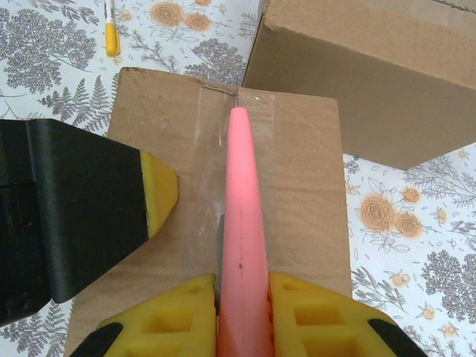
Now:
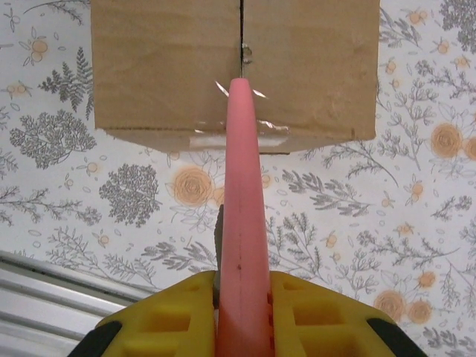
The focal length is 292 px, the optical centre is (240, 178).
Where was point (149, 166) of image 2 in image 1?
out of view
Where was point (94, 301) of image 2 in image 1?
out of view
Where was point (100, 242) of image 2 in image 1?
out of view
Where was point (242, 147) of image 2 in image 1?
moved
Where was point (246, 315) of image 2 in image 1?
moved
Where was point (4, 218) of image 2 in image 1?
out of view
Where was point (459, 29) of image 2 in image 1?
[442, 294]
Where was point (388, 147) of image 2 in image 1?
out of view
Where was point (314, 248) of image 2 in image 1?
out of view
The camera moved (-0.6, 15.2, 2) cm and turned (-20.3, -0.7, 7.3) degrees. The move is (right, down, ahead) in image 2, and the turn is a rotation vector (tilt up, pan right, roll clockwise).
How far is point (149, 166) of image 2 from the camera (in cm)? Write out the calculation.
In image 1: out of view, so can't triangulate
Depth by eye ≈ 28.9 cm
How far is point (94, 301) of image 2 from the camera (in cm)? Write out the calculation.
In image 1: out of view, so can't triangulate
Depth by eye ≈ 28.4 cm
